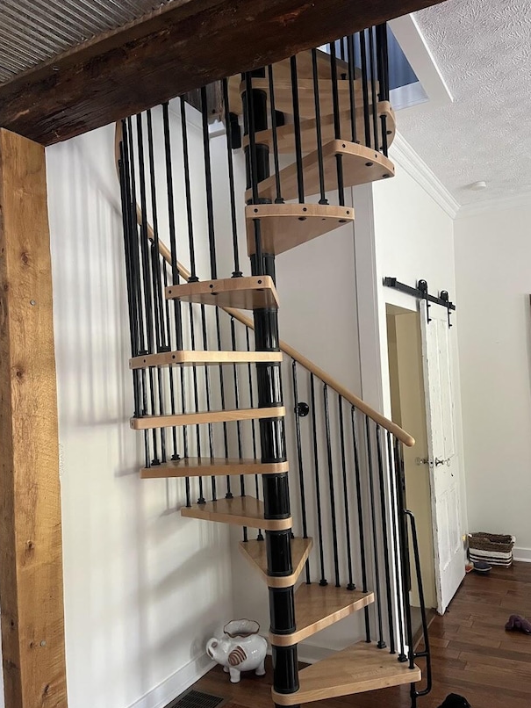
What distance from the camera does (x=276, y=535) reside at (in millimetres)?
2359

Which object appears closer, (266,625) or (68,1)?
(68,1)

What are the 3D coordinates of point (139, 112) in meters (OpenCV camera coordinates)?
(-0.44, -0.84, 2.07)

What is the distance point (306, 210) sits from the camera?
2.02m

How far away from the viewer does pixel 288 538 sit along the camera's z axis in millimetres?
2386

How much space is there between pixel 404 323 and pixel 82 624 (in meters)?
2.70

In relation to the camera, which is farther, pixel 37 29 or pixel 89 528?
pixel 89 528

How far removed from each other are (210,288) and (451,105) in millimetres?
1845

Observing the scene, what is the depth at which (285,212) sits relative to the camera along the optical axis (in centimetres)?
203

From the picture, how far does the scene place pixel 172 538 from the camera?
2.93 meters

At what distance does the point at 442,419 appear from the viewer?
13.6 feet

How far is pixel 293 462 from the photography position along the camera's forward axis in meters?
3.26

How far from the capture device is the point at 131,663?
260 cm

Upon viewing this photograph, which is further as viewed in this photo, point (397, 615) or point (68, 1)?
point (397, 615)

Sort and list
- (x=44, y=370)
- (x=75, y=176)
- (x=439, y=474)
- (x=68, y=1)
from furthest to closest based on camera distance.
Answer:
(x=439, y=474), (x=75, y=176), (x=44, y=370), (x=68, y=1)

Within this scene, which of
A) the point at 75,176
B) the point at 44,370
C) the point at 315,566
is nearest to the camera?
the point at 44,370

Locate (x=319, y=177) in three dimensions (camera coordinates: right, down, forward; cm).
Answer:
(19, -63, 212)

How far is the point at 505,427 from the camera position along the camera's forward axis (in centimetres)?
476

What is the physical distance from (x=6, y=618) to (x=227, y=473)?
2.99ft

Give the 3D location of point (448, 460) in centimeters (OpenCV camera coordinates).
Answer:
(132, 77, 425)

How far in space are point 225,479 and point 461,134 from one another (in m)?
2.41

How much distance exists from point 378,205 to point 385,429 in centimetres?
120

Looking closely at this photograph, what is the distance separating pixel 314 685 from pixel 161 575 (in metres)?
0.88
